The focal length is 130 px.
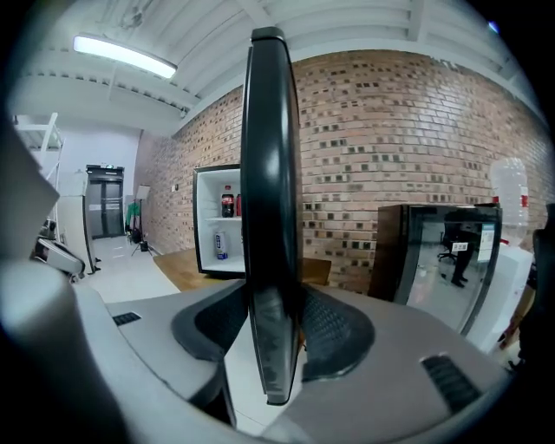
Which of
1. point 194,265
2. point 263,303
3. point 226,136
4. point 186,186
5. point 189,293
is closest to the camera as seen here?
point 189,293

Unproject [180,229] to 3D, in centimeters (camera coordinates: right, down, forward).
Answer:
(-144.0, 20.6, 174.3)

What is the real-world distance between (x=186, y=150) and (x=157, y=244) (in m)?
2.387

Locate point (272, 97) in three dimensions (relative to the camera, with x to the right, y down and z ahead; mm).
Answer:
(-2, -89, 79)

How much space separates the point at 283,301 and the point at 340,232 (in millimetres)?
820

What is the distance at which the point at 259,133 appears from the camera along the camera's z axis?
0.082m

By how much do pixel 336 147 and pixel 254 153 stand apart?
0.905m

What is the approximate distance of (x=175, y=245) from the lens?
1.886 m

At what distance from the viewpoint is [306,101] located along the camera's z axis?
2.684 ft

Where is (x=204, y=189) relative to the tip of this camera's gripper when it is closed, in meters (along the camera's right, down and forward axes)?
(-0.311, -0.172, 0.433)

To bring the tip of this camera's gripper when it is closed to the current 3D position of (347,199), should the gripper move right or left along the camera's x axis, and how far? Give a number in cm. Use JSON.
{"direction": "right", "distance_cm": 46.5}

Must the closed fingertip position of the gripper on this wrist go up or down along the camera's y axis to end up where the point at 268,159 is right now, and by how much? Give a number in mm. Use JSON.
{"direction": "up", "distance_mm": 90}

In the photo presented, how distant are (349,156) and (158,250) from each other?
152.36 inches

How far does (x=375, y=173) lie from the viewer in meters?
0.674

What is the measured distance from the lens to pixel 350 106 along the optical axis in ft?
2.241

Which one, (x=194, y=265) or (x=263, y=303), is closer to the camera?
(x=263, y=303)

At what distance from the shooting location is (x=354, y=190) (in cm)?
74.3

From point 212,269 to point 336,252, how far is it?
29.40 inches

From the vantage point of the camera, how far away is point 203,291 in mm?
75

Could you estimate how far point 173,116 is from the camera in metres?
1.610

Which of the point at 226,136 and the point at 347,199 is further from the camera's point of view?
the point at 226,136

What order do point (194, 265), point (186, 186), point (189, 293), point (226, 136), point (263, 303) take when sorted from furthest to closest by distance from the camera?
point (186, 186), point (226, 136), point (194, 265), point (263, 303), point (189, 293)

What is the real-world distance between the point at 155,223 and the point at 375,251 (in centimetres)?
375.6

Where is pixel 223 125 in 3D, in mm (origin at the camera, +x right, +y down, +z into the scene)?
(-574, -1005, 1225)

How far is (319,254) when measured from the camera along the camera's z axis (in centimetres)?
86.7

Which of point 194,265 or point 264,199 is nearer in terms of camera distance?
point 264,199

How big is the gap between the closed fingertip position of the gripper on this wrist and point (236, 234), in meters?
0.624
